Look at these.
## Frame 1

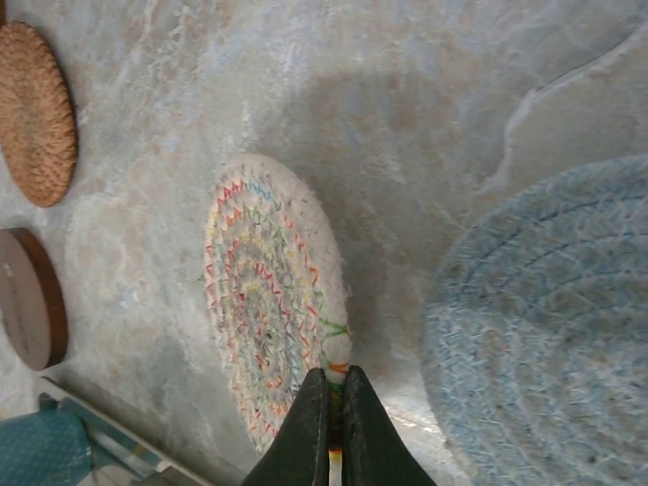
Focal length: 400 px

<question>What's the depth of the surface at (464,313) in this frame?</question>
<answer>10.7 cm</answer>
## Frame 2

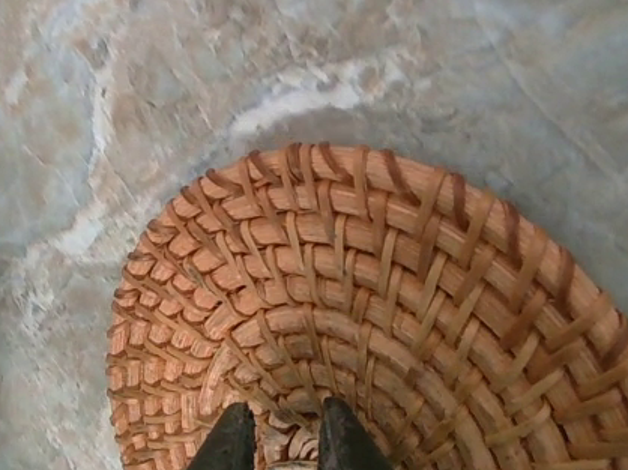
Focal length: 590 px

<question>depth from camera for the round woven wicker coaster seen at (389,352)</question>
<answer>8.9 cm</answer>
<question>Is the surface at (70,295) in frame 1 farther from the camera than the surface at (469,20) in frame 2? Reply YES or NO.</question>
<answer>YES</answer>
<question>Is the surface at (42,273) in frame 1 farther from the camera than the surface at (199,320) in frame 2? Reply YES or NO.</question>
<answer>YES</answer>
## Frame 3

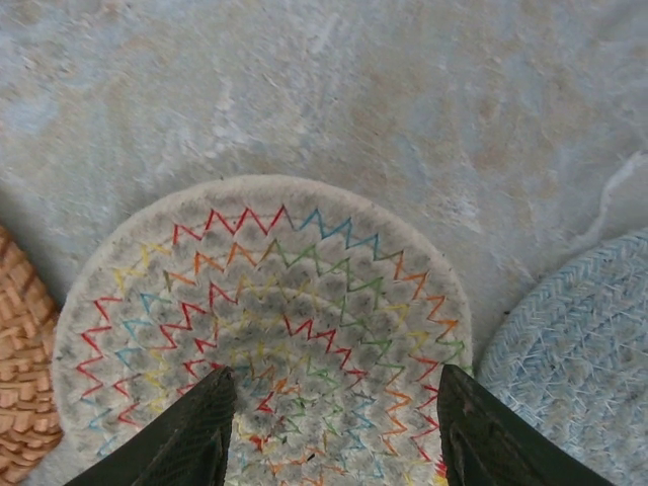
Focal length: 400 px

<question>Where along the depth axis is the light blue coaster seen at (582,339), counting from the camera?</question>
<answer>9.4 cm</answer>
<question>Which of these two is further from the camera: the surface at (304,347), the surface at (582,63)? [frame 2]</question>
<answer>the surface at (304,347)</answer>
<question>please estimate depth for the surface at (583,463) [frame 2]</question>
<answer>7.6 cm</answer>
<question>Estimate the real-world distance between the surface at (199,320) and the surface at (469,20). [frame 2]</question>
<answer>6.8 cm</answer>
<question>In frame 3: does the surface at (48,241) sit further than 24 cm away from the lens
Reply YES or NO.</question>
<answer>NO</answer>
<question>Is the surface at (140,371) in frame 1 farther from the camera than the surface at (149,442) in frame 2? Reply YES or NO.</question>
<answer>YES</answer>
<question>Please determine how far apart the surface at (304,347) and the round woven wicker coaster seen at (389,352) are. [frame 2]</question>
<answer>1.6 cm</answer>
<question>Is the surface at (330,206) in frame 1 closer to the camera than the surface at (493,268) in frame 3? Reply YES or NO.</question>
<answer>NO</answer>
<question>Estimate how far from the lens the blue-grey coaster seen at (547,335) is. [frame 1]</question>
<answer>9.6 cm</answer>
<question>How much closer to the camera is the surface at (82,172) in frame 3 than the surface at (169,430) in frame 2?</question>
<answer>2.1 cm</answer>
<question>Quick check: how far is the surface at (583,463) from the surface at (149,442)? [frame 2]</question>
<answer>8.3 cm</answer>
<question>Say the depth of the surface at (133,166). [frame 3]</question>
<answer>9.6 cm</answer>
